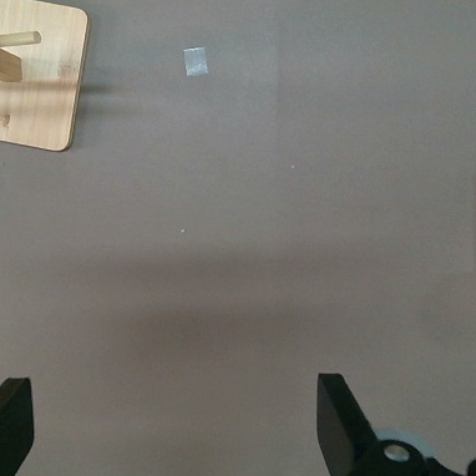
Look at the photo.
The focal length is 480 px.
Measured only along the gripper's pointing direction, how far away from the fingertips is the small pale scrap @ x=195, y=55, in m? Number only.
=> 0.395
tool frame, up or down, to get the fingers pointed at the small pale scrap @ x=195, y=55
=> up
